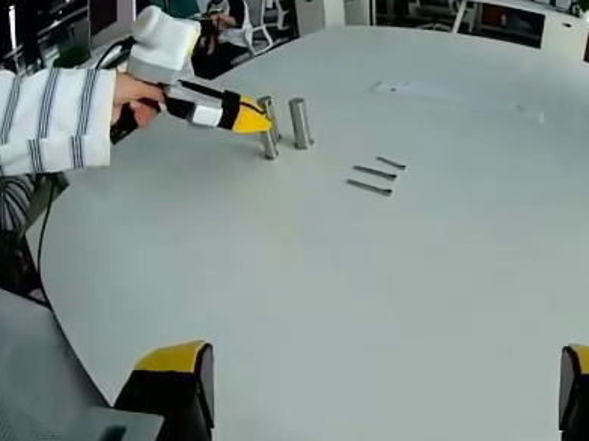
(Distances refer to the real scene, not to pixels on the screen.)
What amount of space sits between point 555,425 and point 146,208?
0.476 meters

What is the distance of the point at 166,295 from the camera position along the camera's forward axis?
0.284 metres

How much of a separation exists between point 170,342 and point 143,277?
90mm

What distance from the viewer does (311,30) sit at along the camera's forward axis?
3209mm

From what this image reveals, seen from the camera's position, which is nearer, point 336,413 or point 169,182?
point 336,413

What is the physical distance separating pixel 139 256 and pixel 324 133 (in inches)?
11.50

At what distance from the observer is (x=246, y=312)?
0.254 metres

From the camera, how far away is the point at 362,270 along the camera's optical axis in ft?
0.848

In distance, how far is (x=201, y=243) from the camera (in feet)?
1.070

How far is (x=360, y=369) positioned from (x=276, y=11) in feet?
12.689

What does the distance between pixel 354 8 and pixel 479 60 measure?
3.492m

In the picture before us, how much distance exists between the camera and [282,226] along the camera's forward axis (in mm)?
317

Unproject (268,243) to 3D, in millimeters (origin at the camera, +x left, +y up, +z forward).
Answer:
(25, -21, 304)

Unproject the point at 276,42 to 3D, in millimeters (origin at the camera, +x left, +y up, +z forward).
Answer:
(311, 2068, 3365)

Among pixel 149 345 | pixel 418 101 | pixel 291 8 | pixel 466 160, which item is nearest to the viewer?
pixel 149 345

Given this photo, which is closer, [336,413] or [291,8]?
[336,413]

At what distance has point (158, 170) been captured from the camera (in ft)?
1.518

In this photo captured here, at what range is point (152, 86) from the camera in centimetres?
29.2

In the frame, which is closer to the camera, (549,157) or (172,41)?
(172,41)

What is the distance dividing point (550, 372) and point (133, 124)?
0.451 m

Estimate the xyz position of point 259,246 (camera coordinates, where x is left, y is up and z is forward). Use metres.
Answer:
(0.033, -0.024, 0.305)

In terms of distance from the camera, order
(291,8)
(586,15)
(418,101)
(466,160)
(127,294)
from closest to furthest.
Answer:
(127,294), (466,160), (418,101), (586,15), (291,8)

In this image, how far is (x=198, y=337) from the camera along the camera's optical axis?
0.245 m
